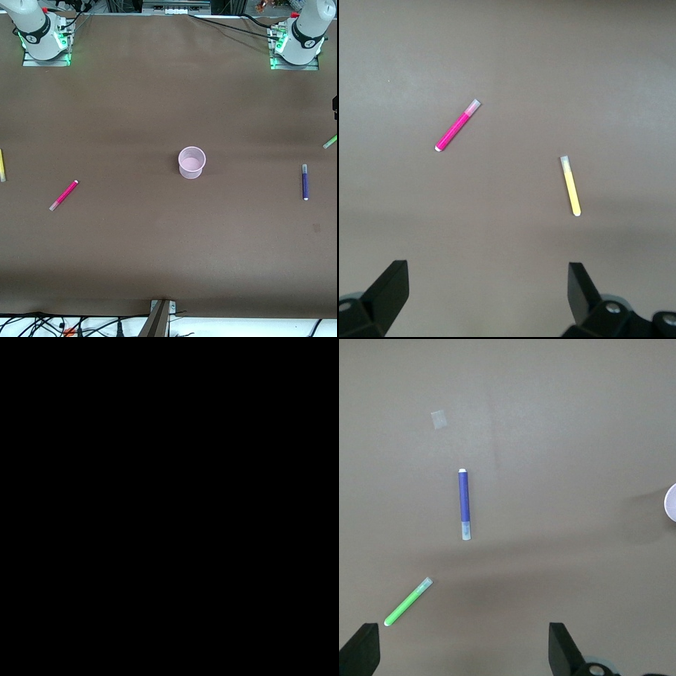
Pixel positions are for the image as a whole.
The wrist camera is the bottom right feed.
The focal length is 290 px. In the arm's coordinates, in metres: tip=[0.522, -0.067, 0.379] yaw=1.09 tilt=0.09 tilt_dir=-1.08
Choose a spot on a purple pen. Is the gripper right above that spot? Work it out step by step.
Purple pen: pixel (464, 503)
Going straight down, the gripper lands at: (488, 519)
Gap right in the picture ≈ -0.044 m
Gap up in the picture ≈ 0.031 m
Picture right, in the arm's axes = (cos(yaw), sin(yaw)) = (cos(1.09), sin(1.09)) = (0.462, 0.887)
Picture up, in the arm's axes = (-sin(yaw), cos(yaw)) = (-0.887, 0.462)
Move = gap right × picture right + gap up × picture up = -0.044 × (0.462, 0.887) + 0.031 × (-0.887, 0.462) = (-0.048, -0.025) m
Target = tip + move = (0.522, -0.067) + (-0.048, -0.025) = (0.474, -0.092) m
Distance to move = √((-0.048)² + (-0.025)²) = 0.054 m
Lined up (within 0.02 m)? 0.054 ≥ 0.02, so no
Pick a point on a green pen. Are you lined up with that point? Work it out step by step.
Green pen: pixel (407, 603)
Going straight down, the gripper lands at: (488, 519)
Gap right in the picture ≈ -0.163 m
Gap up in the picture ≈ -0.166 m
Picture right, in the arm's axes = (cos(yaw), sin(yaw)) = (cos(1.09), sin(1.09)) = (0.462, 0.887)
Picture up, in the arm's axes = (-sin(yaw), cos(yaw)) = (-0.887, 0.462)
Move = gap right × picture right + gap up × picture up = -0.163 × (0.462, 0.887) + (-0.166) × (-0.887, 0.462) = (0.072, -0.221) m
Target = tip + move = (0.522, -0.067) + (0.072, -0.221) = (0.594, -0.288) m
Distance to move = √(0.072² + (-0.221)²) = 0.232 m
Lined up (within 0.02 m)? 0.232 ≥ 0.02, so no
